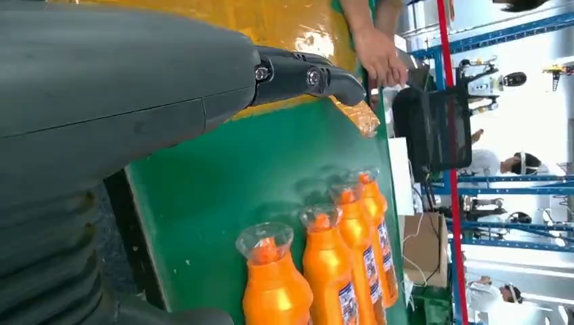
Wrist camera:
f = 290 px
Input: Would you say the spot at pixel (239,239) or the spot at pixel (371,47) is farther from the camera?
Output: The spot at pixel (371,47)
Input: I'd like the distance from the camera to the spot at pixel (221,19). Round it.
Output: Roughly 33 cm
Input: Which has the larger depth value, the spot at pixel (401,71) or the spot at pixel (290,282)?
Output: The spot at pixel (401,71)
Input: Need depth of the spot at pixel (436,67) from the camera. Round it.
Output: Roughly 218 cm
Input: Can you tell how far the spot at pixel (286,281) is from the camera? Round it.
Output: Roughly 32 cm
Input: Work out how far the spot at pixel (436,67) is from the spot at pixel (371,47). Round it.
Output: Roughly 182 cm
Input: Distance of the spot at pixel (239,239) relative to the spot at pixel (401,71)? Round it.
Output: Roughly 61 cm
